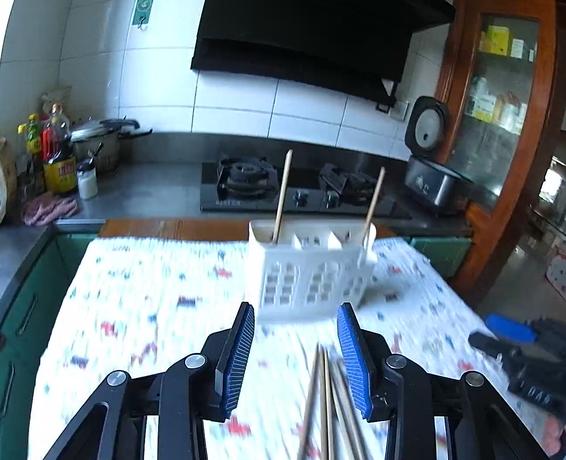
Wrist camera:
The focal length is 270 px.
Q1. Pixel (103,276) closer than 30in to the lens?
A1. yes

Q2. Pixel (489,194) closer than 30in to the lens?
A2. no

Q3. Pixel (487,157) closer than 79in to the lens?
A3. yes

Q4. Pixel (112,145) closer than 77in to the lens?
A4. yes

